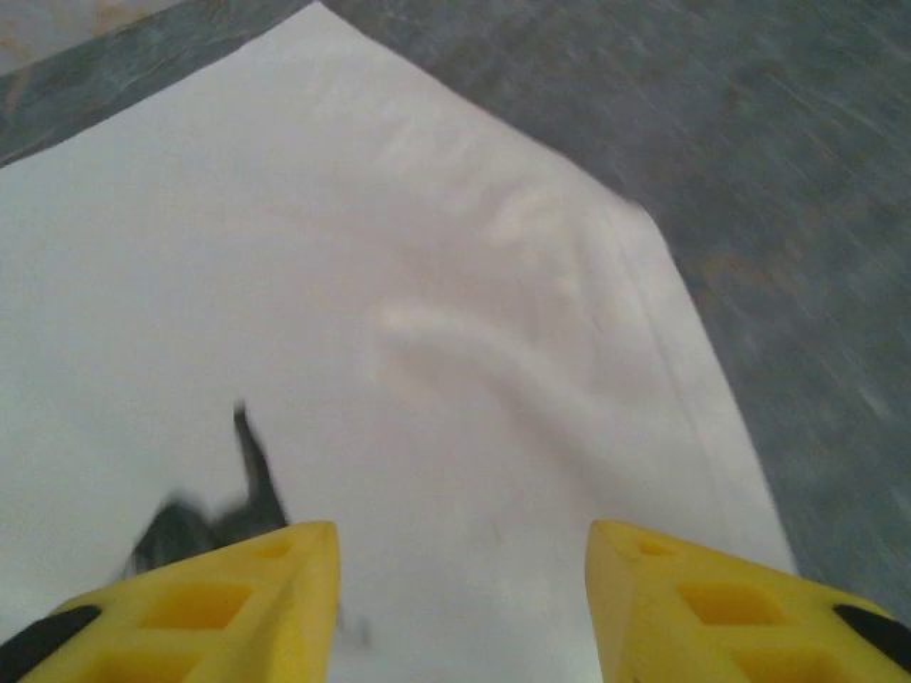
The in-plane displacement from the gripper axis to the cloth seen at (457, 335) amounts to 0.2 cm to the left and 3.9 cm down.
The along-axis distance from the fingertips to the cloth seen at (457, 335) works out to 16.3 cm.
